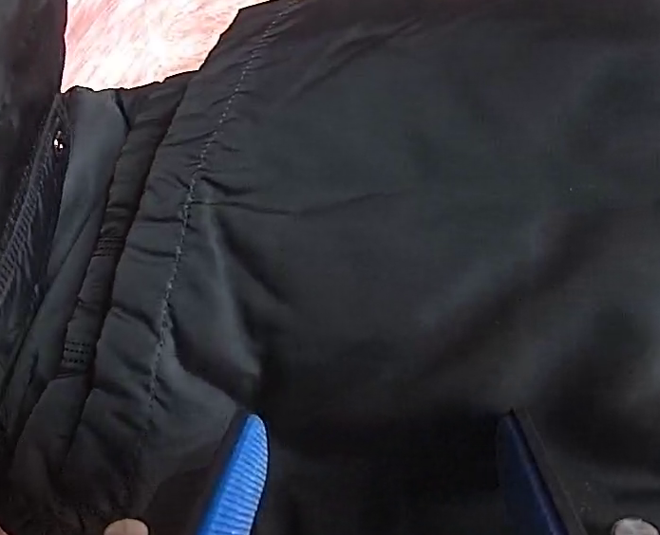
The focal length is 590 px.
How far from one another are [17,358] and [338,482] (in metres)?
0.130

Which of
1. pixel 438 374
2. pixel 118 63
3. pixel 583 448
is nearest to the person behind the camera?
pixel 583 448

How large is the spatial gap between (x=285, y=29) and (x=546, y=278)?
0.409ft

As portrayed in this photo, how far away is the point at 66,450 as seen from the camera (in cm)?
16.7

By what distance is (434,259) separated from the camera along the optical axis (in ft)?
0.447

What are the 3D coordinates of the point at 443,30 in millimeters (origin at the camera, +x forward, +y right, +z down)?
(155, 32, -68)

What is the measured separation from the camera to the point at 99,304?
186 millimetres

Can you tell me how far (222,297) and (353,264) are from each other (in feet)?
0.134

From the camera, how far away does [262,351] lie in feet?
0.499

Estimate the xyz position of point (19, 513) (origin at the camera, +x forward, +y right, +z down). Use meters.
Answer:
(0.172, -0.112, 0.086)

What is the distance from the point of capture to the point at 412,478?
122 mm

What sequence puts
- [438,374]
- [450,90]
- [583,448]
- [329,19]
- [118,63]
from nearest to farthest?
[583,448], [438,374], [450,90], [329,19], [118,63]

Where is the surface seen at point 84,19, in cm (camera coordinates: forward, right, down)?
(44.8, -22.0, -21.8)

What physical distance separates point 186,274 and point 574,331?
10.9 centimetres

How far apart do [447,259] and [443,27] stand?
7.1cm

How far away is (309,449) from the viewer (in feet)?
0.448

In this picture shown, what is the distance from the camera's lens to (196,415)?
154mm

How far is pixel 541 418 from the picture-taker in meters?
0.112

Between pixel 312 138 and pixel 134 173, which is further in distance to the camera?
pixel 134 173

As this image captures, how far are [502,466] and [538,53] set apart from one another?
0.103 m

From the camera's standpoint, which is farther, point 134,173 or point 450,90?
point 134,173

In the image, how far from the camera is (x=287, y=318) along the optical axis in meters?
0.151

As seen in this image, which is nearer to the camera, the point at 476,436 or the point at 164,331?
the point at 476,436
